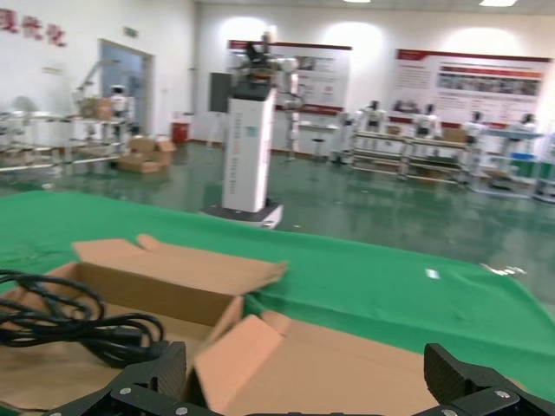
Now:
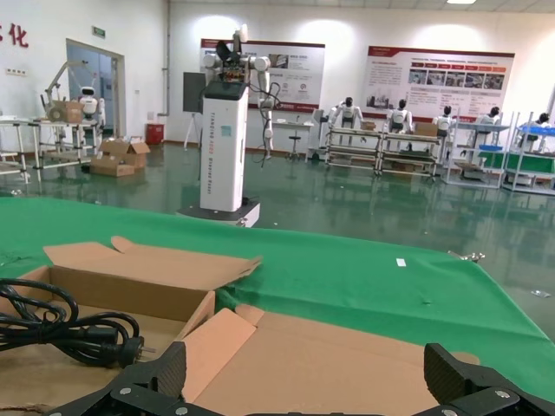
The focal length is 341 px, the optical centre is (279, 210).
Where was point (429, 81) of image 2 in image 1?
[459, 86]
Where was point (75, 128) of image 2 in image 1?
[104, 125]
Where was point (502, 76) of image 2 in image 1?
[537, 82]
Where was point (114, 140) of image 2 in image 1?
[141, 138]
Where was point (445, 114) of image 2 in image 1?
[474, 120]
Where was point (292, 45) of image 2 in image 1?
[319, 47]
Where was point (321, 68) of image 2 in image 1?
[347, 71]
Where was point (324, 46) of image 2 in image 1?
[352, 48]
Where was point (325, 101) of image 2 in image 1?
[350, 104]
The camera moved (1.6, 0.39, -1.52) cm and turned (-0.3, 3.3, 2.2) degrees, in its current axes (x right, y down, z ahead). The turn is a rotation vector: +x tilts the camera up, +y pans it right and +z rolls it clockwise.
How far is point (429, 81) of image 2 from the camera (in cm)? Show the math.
Match in image 1: (459, 86)
Lens distortion: small
Corrected for the turn = (459, 86) rotated by (0.3, -3.3, -2.2) degrees = (430, 81)
Parallax in x = 430 − 429 = 1 px, too small to triangulate
Estimated depth ≈ 591.0 cm
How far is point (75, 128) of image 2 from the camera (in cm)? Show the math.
Match in image 1: (104, 125)
Lens distortion: small
Corrected for the turn = (104, 125) rotated by (0.3, -3.3, -2.2) degrees = (75, 128)
Parallax in x = 75 − 75 = 0 px, too small to triangulate
Estimated depth ≈ 497.0 cm
